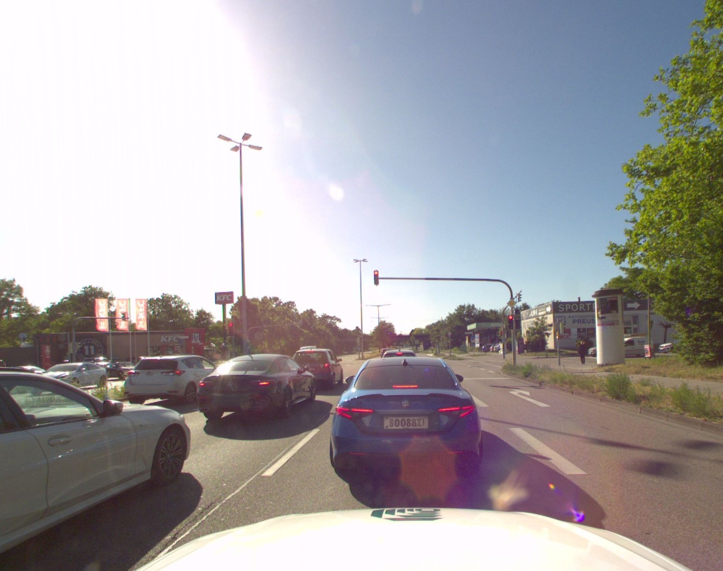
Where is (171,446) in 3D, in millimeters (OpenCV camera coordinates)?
(-2206, 1875, 4995)

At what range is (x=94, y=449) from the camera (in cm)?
381

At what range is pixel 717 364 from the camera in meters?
13.7

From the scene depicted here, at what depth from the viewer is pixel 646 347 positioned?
29545 millimetres

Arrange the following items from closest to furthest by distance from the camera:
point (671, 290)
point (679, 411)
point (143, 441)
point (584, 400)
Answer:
point (143, 441)
point (679, 411)
point (584, 400)
point (671, 290)

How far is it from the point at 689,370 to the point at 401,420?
14.7m

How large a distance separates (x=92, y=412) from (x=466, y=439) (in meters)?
3.68

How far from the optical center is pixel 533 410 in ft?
31.4

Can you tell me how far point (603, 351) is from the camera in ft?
69.0

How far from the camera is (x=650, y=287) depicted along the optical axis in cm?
1643

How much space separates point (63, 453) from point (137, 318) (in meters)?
59.1

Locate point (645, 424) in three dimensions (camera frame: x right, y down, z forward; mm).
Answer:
(5544, 2632, 7500)

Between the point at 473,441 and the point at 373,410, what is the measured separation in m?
1.16

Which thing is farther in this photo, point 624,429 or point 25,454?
point 624,429

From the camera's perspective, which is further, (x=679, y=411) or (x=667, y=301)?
(x=667, y=301)

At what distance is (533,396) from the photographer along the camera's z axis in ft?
40.5

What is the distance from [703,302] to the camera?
1372 centimetres

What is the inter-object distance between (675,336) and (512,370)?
775cm

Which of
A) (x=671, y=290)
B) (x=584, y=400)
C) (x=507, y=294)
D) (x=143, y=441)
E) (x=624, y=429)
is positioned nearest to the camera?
(x=143, y=441)

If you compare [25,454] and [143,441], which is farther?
[143,441]

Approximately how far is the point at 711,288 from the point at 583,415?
365 inches

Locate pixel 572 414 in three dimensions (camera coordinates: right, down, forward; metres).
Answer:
(4.79, 2.84, 8.89)

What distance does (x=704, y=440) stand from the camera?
20.0 feet
